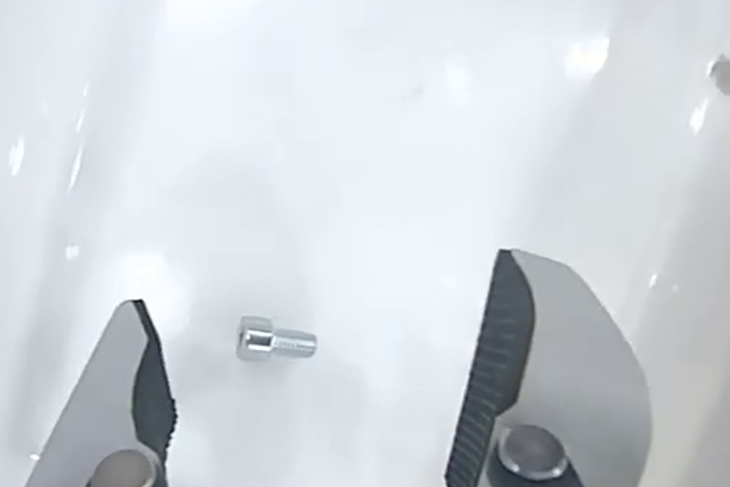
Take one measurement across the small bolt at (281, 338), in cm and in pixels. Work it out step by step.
Real size ≈ 2.3 cm
Edges: (238, 338), (316, 338)
Apparent size = 316 - 238 = 78 px
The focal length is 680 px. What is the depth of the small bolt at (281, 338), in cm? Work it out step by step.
Depth = focal length * real size / apparent size = 680 * 2.3 / 78 = 20.1 cm
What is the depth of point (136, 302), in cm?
11.3
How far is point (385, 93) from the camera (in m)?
0.195
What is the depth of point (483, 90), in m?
0.198
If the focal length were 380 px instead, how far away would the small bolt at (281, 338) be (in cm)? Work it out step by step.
Depth = focal length * real size / apparent size = 380 * 2.3 / 78 = 11.2 cm
